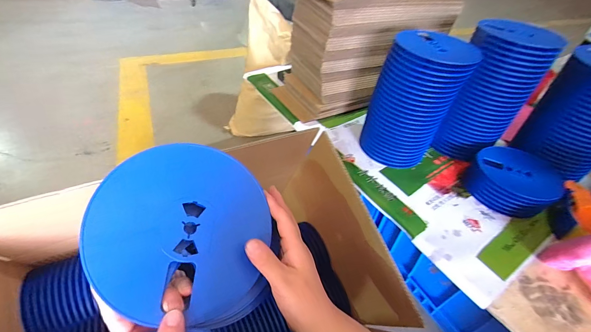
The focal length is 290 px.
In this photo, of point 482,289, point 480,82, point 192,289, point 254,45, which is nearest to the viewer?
point 192,289

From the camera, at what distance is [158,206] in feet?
0.909

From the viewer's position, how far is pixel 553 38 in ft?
1.946

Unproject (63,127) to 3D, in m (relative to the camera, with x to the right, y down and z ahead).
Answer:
(-1.124, -0.187, 1.395)

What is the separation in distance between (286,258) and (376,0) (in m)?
0.679

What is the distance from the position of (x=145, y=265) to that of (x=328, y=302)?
0.606ft

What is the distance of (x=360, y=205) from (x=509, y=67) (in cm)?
46.0

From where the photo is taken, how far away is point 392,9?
0.739 meters

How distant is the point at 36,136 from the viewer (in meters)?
1.316

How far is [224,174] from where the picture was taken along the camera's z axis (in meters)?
0.316

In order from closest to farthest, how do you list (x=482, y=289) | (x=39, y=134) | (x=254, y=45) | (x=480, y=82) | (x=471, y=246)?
(x=482, y=289) < (x=471, y=246) < (x=480, y=82) < (x=254, y=45) < (x=39, y=134)

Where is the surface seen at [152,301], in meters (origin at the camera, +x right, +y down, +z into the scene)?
(-0.128, 0.121, 0.257)

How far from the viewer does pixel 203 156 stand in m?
0.308

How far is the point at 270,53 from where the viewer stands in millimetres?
1152

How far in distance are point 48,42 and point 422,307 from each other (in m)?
2.727

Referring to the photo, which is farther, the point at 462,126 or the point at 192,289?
the point at 462,126

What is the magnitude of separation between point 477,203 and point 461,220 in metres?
0.089

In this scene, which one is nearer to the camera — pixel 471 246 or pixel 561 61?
pixel 471 246

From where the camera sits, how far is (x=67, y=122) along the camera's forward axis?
1.424 m

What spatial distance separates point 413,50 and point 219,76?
1.738 metres

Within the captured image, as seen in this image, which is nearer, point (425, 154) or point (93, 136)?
point (425, 154)

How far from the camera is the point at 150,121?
1485mm

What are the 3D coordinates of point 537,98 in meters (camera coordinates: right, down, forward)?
(0.687, -0.193, 0.818)
